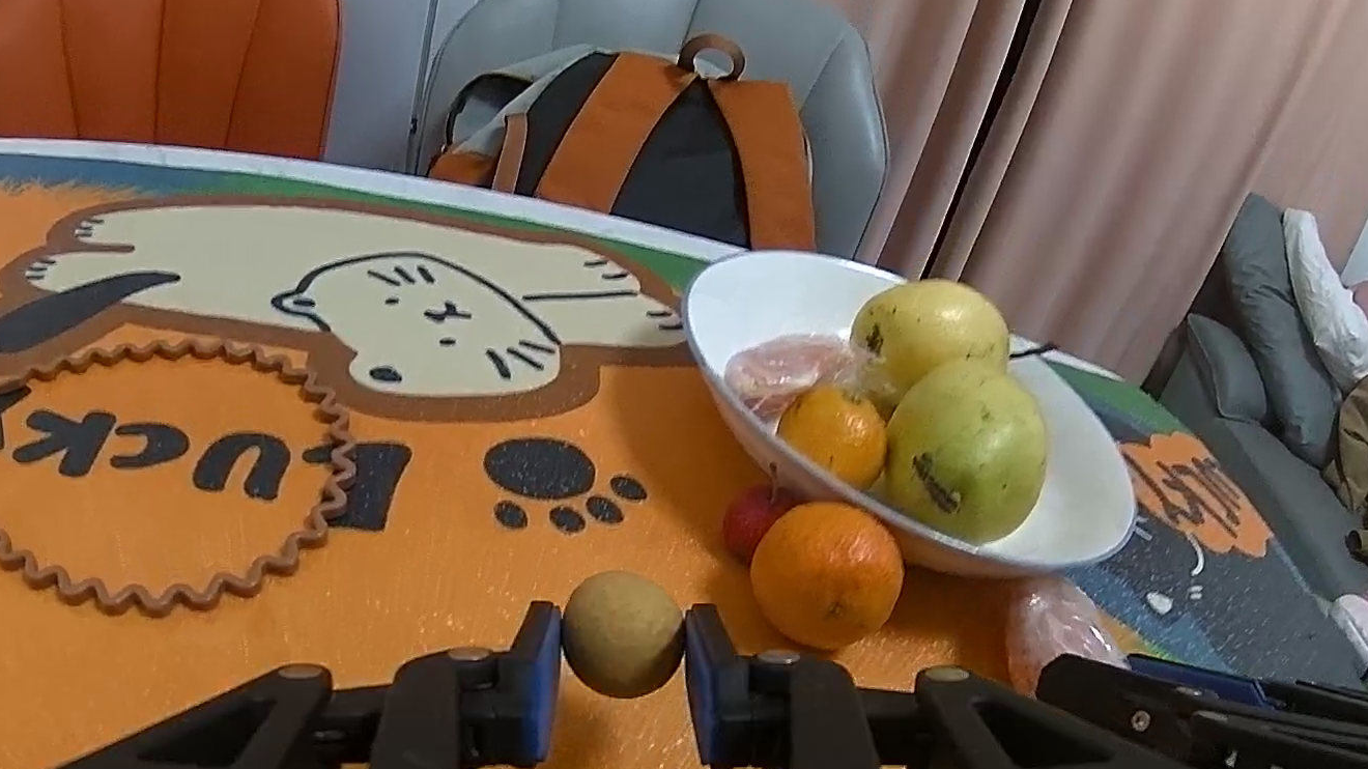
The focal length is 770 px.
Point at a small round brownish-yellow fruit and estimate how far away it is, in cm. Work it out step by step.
Location: (623, 629)
Endpoints: (620, 699), (624, 571)
Span in pixels = sqrt((624 - 620)^2 + (699 - 571)^2) = 128 px
Real span ≈ 2.5 cm
Depth = focal length * real span / span in pixels = 770 * 2.5 / 128 = 15.0 cm
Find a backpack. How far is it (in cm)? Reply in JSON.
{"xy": [634, 141], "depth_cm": 64.4}
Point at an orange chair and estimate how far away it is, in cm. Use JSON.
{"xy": [159, 29], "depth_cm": 71.3}
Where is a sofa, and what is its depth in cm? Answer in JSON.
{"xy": [1277, 381], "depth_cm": 142.7}
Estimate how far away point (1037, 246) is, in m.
1.507
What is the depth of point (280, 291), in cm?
30.0
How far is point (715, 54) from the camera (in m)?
0.657
